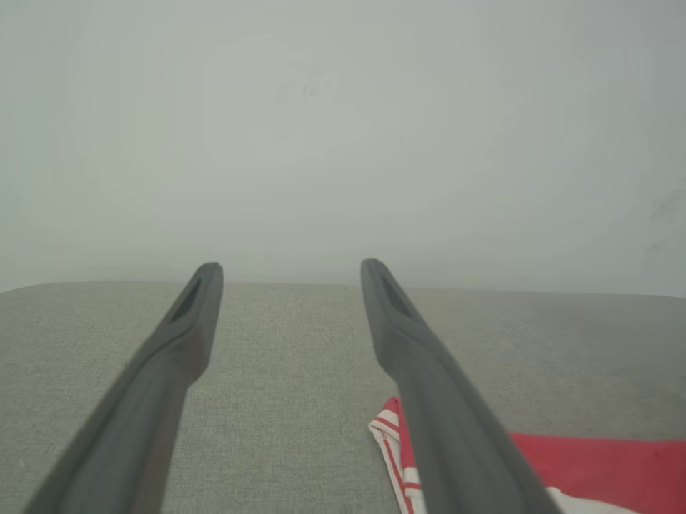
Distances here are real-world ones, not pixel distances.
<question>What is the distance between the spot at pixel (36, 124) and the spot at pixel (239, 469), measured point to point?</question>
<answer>It comes to 0.598 m.</answer>
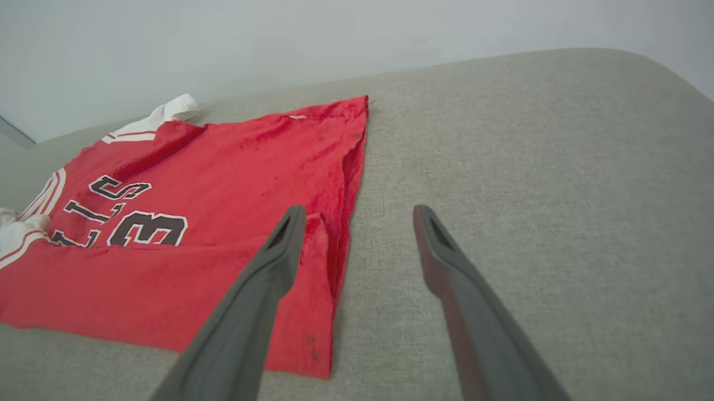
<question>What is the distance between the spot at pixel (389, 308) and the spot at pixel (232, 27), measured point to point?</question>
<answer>It comes to 0.551 m.</answer>
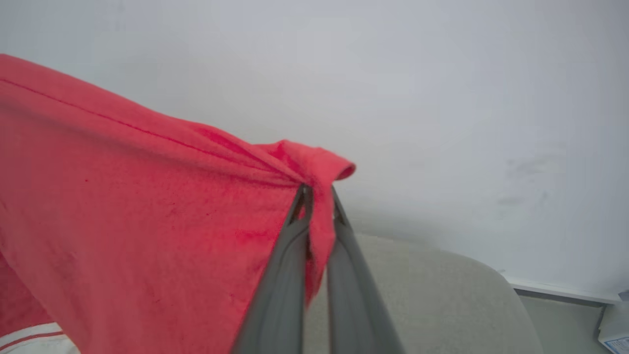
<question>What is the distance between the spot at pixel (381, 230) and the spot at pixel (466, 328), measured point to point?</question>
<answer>It comes to 0.285 m.</answer>
